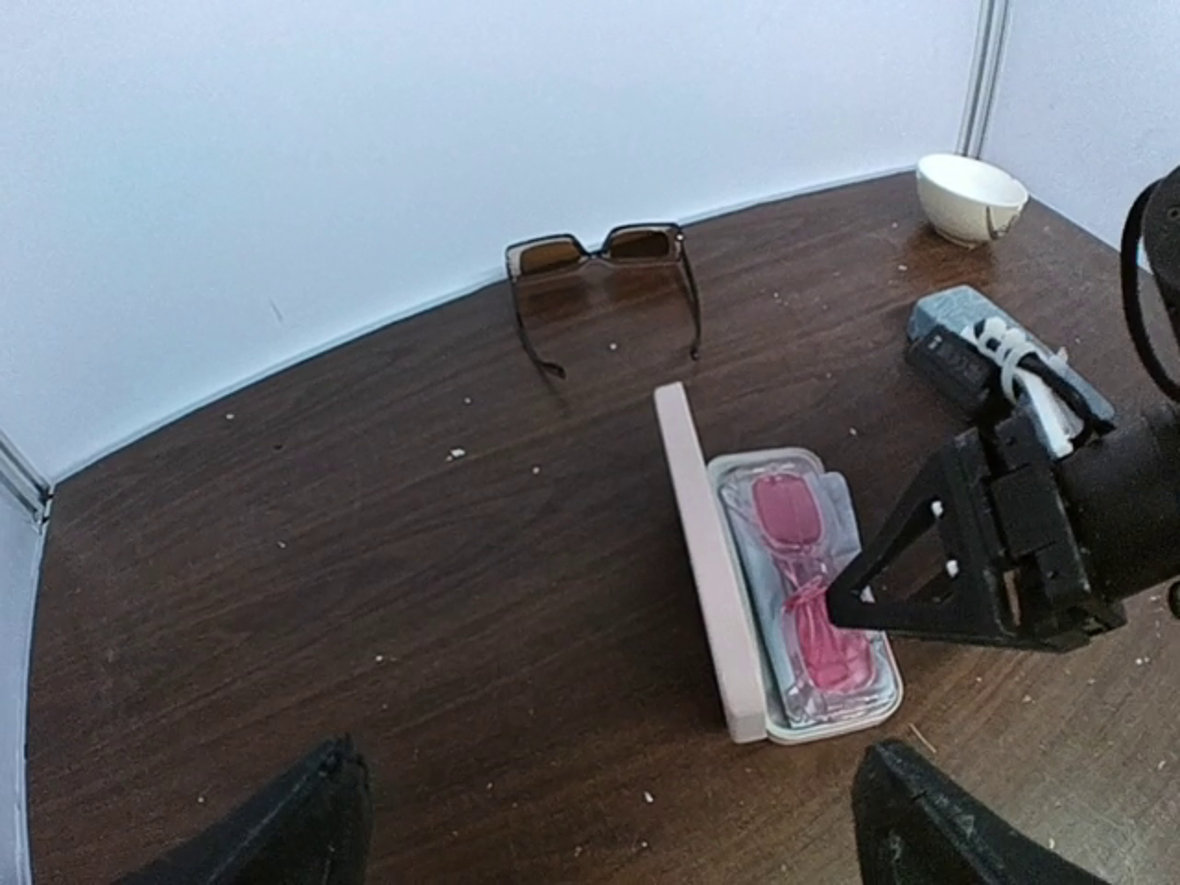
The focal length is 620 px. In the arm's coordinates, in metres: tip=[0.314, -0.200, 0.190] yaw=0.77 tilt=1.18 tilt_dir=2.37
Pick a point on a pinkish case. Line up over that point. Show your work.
Pinkish case: at (751, 699)
Going straight down, the gripper lands at: (640, 876)
Gap right in the picture ≈ 0.041 m
Gap up in the picture ≈ 0.052 m
Picture right, in the arm's axes = (cos(yaw), sin(yaw)) = (cos(0.77), sin(0.77)) = (0.718, 0.696)
Picture up, in the arm's axes = (-sin(yaw), cos(yaw)) = (-0.696, 0.718)
Move = gap right × picture right + gap up × picture up = 0.041 × (0.718, 0.696) + 0.052 × (-0.696, 0.718) = (-0.007, 0.066) m
Target = tip + move = (0.314, -0.200) + (-0.007, 0.066) = (0.307, -0.134) m
Distance to move = √((-0.007)² + 0.066²) = 0.066 m
Lined up before the move (within 0.02 m)? 0.066 ≥ 0.02, so no
